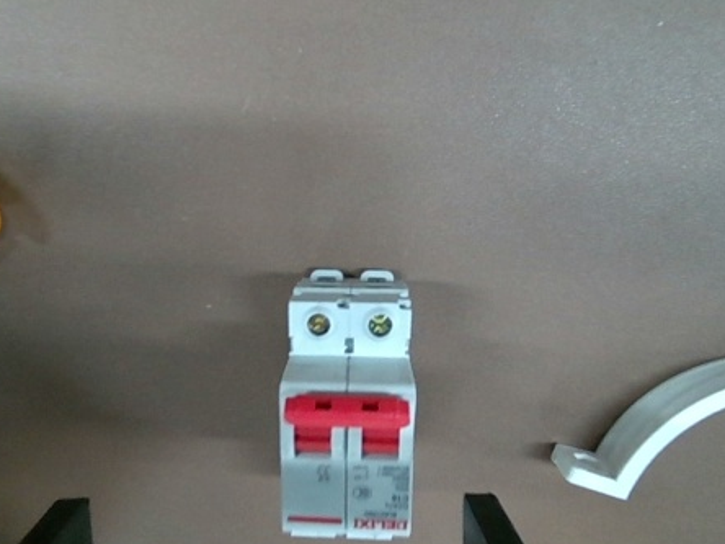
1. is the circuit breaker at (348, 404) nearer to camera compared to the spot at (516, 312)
yes
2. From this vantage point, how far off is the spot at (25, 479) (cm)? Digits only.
24.0
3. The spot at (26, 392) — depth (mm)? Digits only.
232
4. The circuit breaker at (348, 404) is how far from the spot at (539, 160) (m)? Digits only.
0.107
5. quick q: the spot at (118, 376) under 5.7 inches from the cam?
no
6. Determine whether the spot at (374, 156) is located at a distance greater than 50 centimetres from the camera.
no
